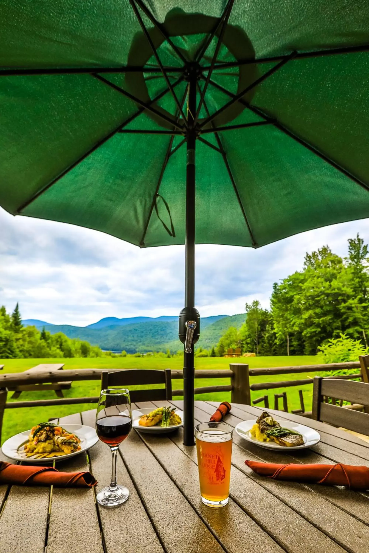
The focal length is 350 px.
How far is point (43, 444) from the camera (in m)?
0.900
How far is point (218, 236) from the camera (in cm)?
205.5
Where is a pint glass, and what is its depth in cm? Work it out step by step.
Position in the image: (214, 462)
Opposite edges: (213, 423), (215, 506)
Span in the image = sqrt((215 - 213)^2 + (506 - 423)^2) = 83 px
Physical span ≈ 16.8 cm
Depth = focal length * physical span / span in the image = 350 * 16.8 / 83 = 70.8 cm
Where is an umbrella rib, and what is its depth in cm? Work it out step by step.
Position in the image: (93, 150)
Opposite edges: (16, 211), (182, 77)
Span in the image = sqrt((182 - 16)^2 + (211 - 77)^2) = 213 px
Physical span ≈ 93.0 cm
Depth = focal length * physical span / span in the image = 350 * 93.0 / 213 = 152.8 cm
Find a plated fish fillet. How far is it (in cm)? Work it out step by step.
Position in the image: (278, 432)
Opposite edges: (257, 419), (301, 445)
Span in the image = sqrt((301 - 257)^2 + (445 - 419)^2) = 51 px
Physical span ≈ 14.4 cm
Depth = focal length * physical span / span in the image = 350 * 14.4 / 51 = 98.8 cm
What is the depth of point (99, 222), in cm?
185.5
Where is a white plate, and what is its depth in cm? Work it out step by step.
Position in the image: (285, 424)
Opposite edges: (235, 431), (320, 437)
Span in the image = sqrt((320 - 235)^2 + (437 - 431)^2) = 85 px
Physical span ≈ 24.9 cm
Depth = focal length * physical span / span in the image = 350 * 24.9 / 85 = 102.5 cm
